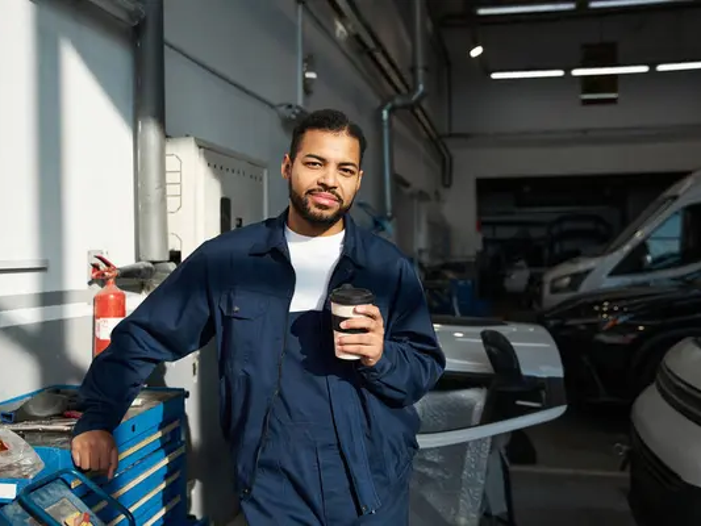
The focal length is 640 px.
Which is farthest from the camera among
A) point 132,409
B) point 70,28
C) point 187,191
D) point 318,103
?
point 318,103

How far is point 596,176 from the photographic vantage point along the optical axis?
13.4 metres

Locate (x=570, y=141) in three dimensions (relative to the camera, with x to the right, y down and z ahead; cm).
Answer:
(448, -248, 1298)

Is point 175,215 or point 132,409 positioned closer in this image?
point 132,409

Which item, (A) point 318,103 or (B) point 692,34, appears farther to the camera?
(B) point 692,34

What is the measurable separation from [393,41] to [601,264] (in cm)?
404

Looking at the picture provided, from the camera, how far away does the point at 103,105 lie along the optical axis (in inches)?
94.5

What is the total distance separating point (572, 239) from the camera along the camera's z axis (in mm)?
14807

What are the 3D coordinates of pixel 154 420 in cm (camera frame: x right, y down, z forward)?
(-58, 46, 188)

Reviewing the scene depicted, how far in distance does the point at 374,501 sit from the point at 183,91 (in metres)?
2.22

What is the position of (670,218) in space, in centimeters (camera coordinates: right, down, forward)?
(330, -45, 656)

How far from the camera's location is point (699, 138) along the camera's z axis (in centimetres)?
1239

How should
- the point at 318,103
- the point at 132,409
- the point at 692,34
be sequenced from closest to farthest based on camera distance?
1. the point at 132,409
2. the point at 318,103
3. the point at 692,34

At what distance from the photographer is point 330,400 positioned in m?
1.45

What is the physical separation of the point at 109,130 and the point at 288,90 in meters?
2.23

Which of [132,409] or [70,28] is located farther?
[70,28]

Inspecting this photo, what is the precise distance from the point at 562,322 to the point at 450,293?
256 centimetres

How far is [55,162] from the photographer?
2144 millimetres

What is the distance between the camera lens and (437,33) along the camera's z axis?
37.5 ft

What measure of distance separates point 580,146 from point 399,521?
12.7 meters

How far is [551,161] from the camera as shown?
13.0 m

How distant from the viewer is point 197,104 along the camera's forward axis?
315 centimetres

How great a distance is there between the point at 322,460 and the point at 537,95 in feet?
41.8
